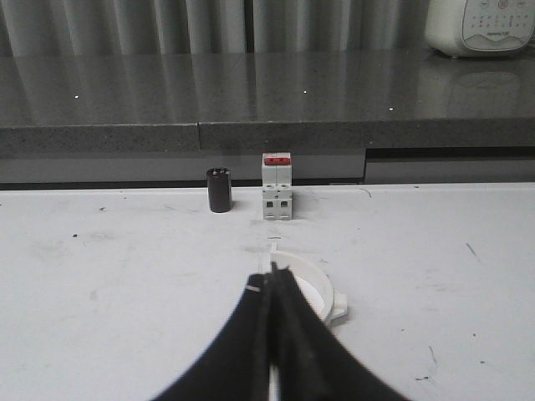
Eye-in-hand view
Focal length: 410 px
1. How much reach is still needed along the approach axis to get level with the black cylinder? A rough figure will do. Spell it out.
Thirty-eight centimetres
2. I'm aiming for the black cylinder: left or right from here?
Left
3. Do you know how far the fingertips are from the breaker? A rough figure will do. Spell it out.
Thirty-eight centimetres
